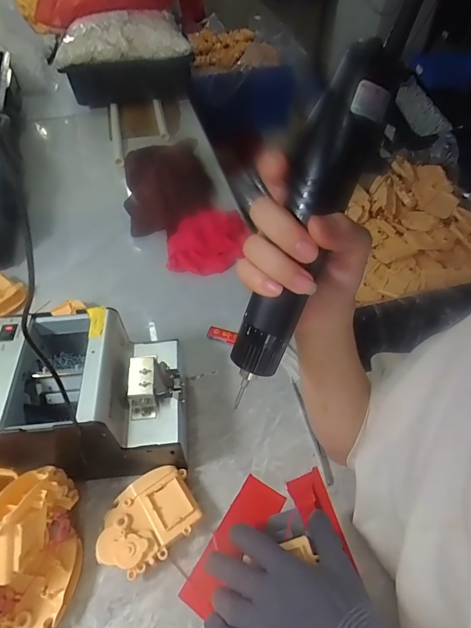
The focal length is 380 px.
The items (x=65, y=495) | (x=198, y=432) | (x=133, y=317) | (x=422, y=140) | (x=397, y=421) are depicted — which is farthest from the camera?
(x=422, y=140)

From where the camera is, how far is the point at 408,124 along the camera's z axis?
6.349ft

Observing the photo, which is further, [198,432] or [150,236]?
[150,236]

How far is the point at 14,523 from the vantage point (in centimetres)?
30.0

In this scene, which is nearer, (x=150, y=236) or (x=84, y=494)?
(x=84, y=494)

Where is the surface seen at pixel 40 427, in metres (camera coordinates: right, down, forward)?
(-0.161, 0.094, 0.314)

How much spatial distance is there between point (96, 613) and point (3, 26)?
1196 mm

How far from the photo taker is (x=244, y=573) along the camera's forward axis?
1.025 feet

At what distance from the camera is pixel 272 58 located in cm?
143.8

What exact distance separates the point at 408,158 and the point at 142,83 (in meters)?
0.679

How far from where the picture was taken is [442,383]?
0.967 ft

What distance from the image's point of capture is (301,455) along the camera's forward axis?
17.39 inches

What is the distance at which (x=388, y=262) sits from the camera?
77.9 cm

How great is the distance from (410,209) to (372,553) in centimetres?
69.8

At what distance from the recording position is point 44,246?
65.7cm

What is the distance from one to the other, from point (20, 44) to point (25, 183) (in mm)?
489

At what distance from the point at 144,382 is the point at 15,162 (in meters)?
0.614

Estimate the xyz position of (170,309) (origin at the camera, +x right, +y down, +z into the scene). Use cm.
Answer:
(-10.0, -0.7, 59.4)

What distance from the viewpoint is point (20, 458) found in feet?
1.142

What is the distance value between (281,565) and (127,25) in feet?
3.536

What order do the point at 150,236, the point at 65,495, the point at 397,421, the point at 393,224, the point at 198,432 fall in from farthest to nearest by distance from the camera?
the point at 393,224 > the point at 150,236 > the point at 198,432 > the point at 65,495 > the point at 397,421

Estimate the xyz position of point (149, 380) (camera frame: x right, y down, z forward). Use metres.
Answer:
(-0.087, 0.068, 0.388)

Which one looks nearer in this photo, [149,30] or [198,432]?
[198,432]
